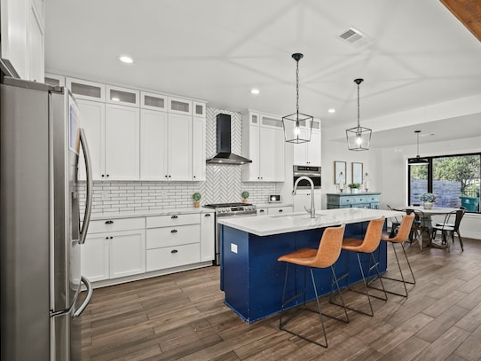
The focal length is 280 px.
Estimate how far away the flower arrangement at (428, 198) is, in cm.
609.0
